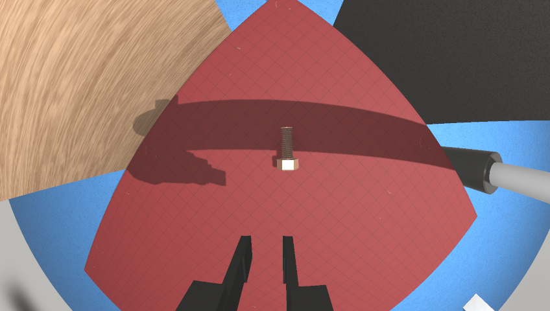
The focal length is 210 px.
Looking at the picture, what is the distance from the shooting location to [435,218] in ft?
0.92

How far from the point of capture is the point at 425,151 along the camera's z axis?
0.891ft

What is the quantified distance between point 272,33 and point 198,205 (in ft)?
0.94

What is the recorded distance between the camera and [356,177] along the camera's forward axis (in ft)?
0.92

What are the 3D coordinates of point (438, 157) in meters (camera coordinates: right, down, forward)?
(0.278, 0.003, 0.271)

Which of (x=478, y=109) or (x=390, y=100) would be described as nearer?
(x=390, y=100)

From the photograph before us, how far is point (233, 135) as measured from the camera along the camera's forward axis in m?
0.28

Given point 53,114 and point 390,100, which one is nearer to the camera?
point 390,100

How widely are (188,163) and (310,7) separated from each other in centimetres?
117.0

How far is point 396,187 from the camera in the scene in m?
0.28

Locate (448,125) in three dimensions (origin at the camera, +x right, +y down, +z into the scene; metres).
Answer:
(1.135, -0.197, 0.995)

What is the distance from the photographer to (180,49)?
62.3 cm

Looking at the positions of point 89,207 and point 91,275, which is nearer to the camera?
point 91,275

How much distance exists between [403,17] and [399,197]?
517 mm

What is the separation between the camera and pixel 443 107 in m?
0.57

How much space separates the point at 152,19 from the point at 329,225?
25.79 inches

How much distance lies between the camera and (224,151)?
0.944ft
